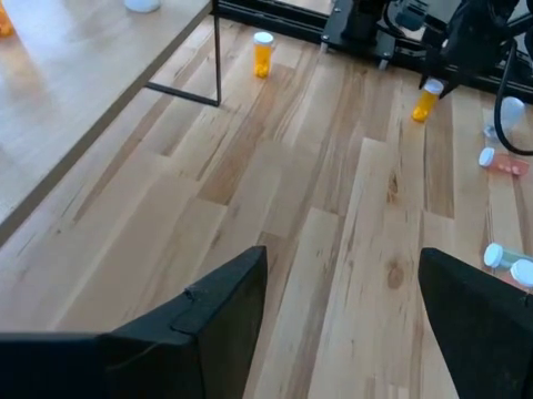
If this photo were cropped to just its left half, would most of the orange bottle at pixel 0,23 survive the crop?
yes
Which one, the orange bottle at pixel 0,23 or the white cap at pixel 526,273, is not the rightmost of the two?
the orange bottle
